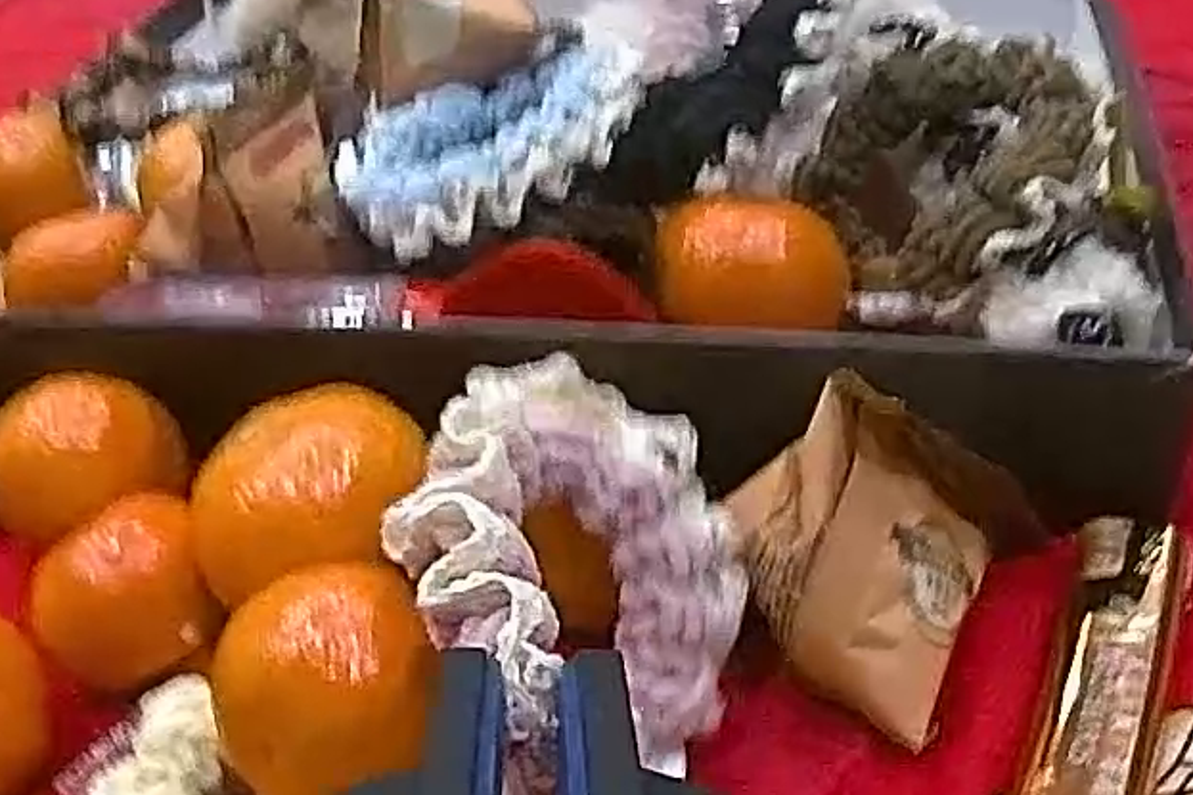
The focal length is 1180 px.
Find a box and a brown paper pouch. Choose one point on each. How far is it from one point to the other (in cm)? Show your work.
Box: pixel (1044, 399), depth ≈ 17.4 cm
Brown paper pouch: pixel (868, 567), depth ≈ 16.3 cm
Difference across the image ≈ 4.0 cm
Depth difference = 17.4 - 16.3 = 1.1 cm
Total distance = √(difference across the image² + depth difference²) = √(4.0² + 1.1²) = 4.1 cm
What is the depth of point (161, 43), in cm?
39.9
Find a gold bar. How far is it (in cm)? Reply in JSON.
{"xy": [1086, 749], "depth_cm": 15.0}
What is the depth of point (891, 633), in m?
0.162
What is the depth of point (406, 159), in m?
0.243
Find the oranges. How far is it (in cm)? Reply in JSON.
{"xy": [324, 682], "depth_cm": 15.0}
